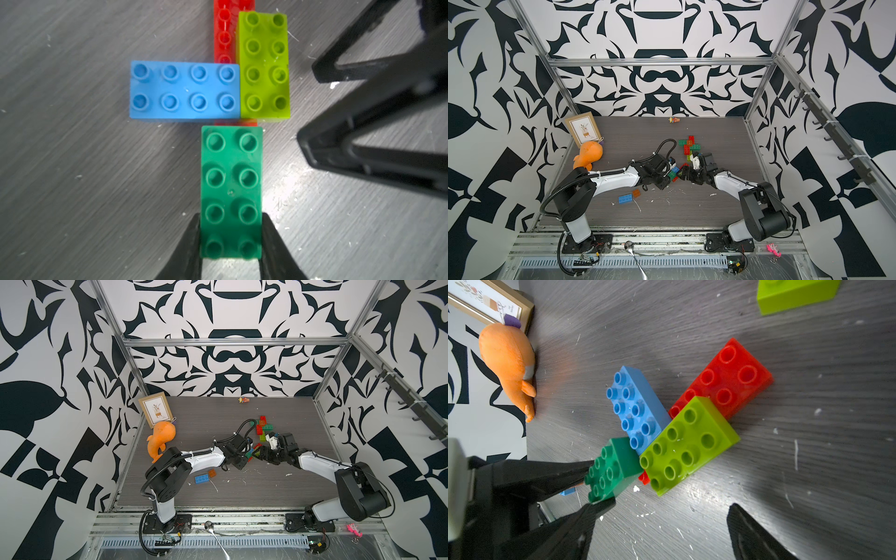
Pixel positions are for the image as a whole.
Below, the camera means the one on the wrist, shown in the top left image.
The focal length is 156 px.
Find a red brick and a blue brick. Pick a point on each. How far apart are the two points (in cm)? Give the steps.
Red brick: pixel (224, 32), depth ≈ 11.1 cm
Blue brick: pixel (184, 89), depth ≈ 8.8 cm
Difference across the image ≈ 4.9 cm
Depth difference = 11.1 - 8.8 = 2.3 cm
Distance = sqrt(difference across the image^2 + depth difference^2) = sqrt(4.9^2 + 2.3^2) = 5.4 cm
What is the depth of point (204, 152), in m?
0.075
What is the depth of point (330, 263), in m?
0.133
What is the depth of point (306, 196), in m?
0.135
